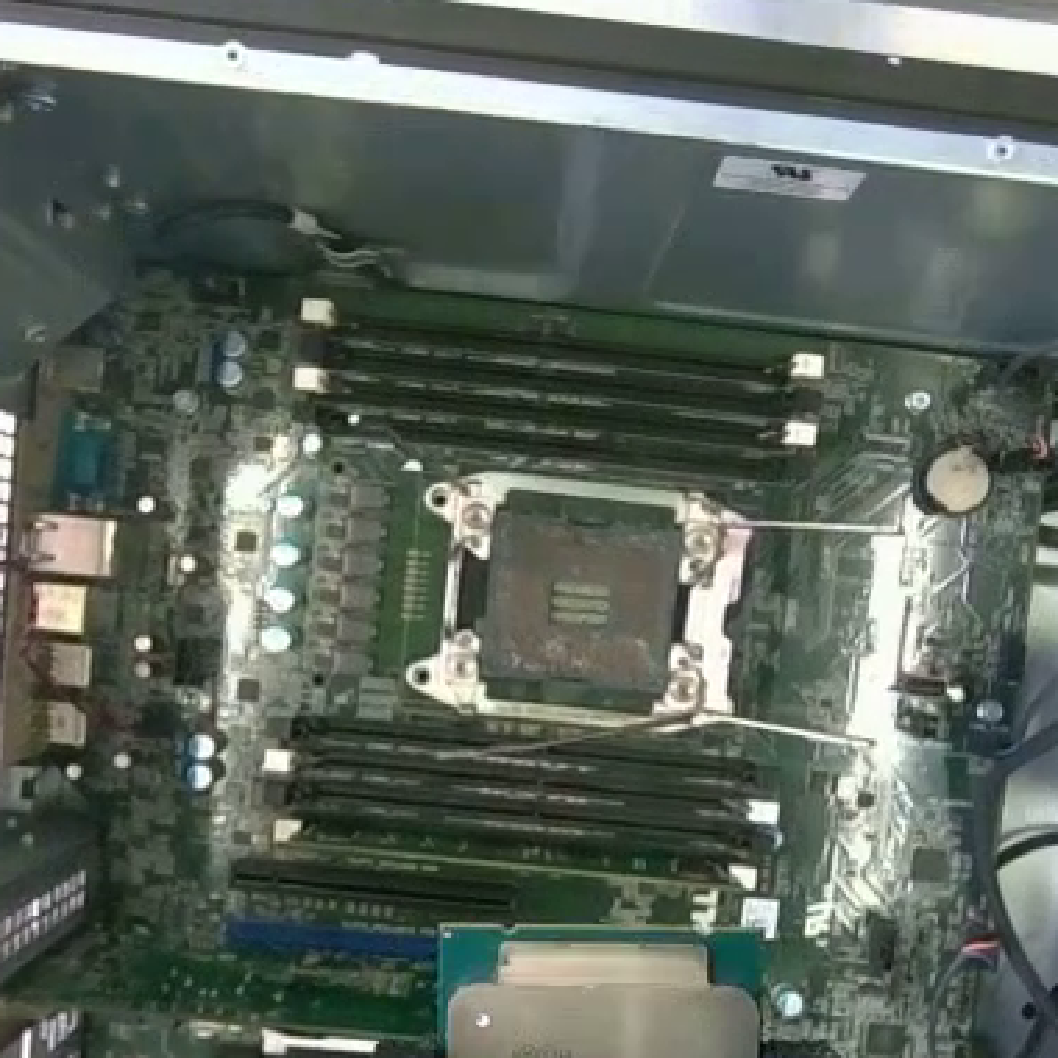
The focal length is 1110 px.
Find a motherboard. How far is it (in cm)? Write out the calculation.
Pixel: (460, 608)
Edge pixels: (39, 720), (944, 792)
Span in the image = √((944 - 39)² + (792 - 720)²) = 908 px
Real span ≈ 28.6 cm
Distance from the camera = focal length × real span / span in the image = 1110 × 28.6 / 908 = 35.0 cm
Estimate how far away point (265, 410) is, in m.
0.347
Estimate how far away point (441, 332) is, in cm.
34.4
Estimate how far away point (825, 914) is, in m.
0.359
